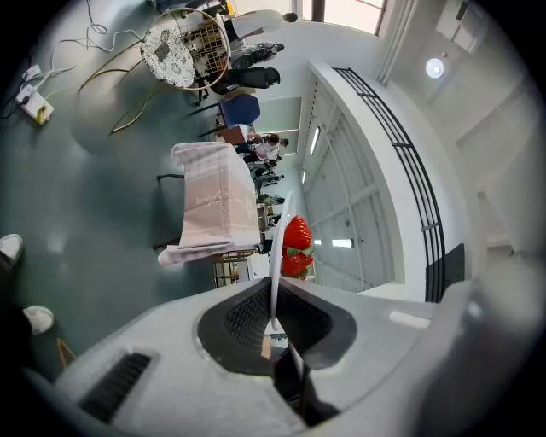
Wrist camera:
Q1. Of the two, the strawberries at (295, 242) and pixel (309, 118), which one is farther back?
A1. Pixel (309, 118) is the more distant one.

Q2. Where along the depth axis is pixel (194, 267), counting from the camera in m?
A2. Pixel (194, 267) sits about 1.15 metres away.

Q3. So how far away from us is pixel (351, 166) in this picture in m?
A3. About 2.50 metres from the camera.

Q4. Which is at less depth: pixel (303, 134) or pixel (316, 314)?
A4. Going with pixel (316, 314).

Q5. Distance from camera to pixel (336, 219): does it exceed 3 metres? Yes or no?
A5. Yes

Q6. Check: pixel (357, 170) nearer than 1 metre to camera? Yes or no?
A6. No

